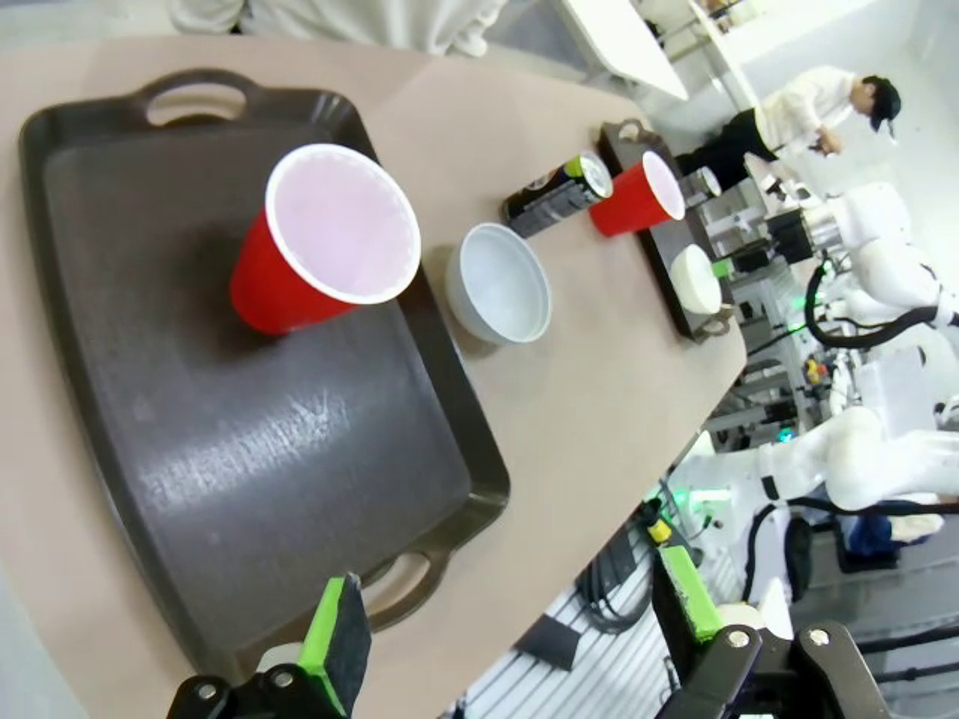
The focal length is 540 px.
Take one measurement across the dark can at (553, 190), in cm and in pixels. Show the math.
Actual span ≈ 4.8 cm
Edge pixels: (546, 176), (566, 216)
Span in pixels = √((566 − 546)² + (216 − 176)²) = 45 px
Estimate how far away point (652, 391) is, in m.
0.723
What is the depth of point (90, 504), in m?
0.250
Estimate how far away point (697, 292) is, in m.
0.803
